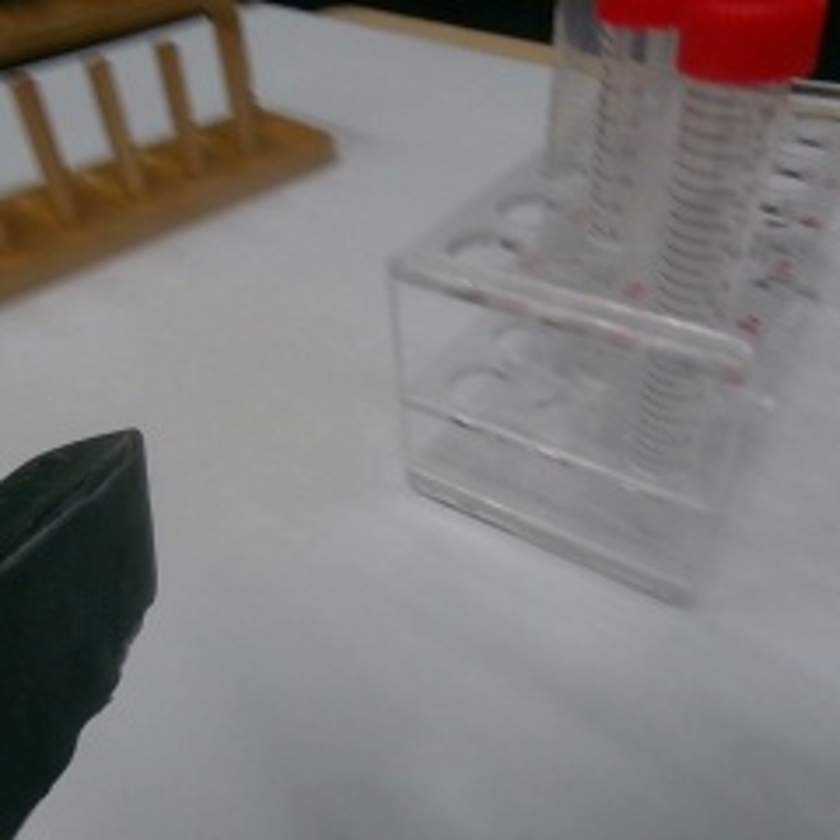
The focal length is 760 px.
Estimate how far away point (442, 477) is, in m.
0.20
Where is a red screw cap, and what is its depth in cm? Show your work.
Position in the image: (754, 40)
Edge pixels: (684, 42), (817, 42)
Size in pixels = 817 - 684 = 133 px
Real size ≈ 2.0 cm
Depth = focal length * real size / size in pixels = 760 * 2.0 / 133 = 11.4 cm
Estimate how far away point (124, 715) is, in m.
0.17
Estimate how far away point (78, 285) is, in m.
0.31
